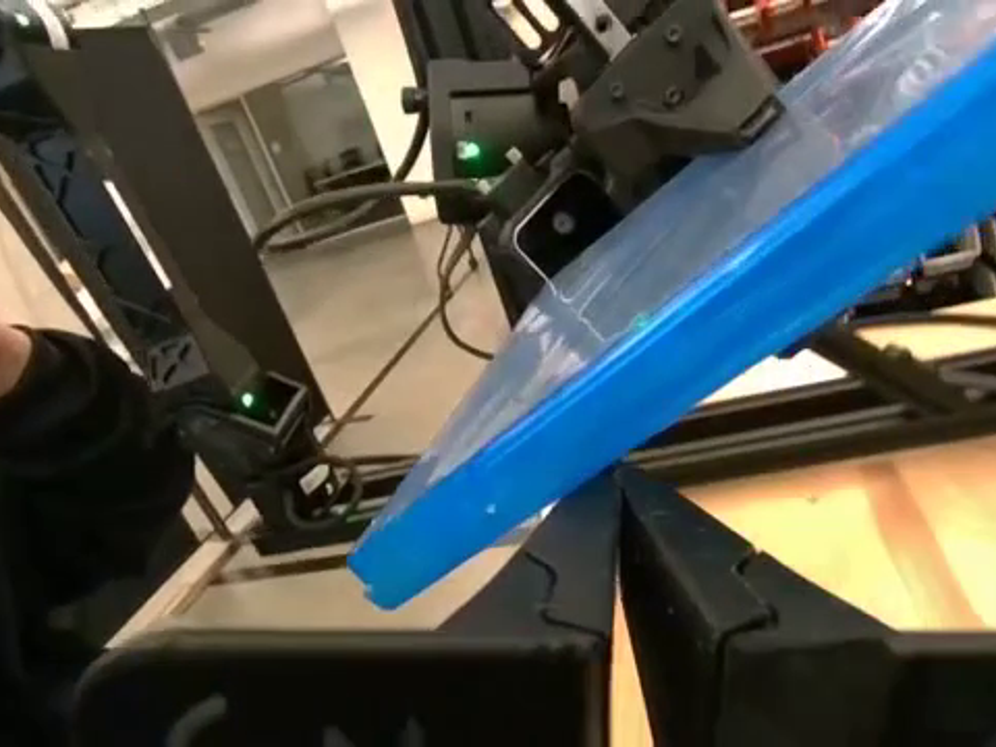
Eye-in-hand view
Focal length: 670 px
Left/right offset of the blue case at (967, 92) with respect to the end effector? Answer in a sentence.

In the left-right direction, the blue case at (967, 92) is displaced from the claw by 36 mm to the right.

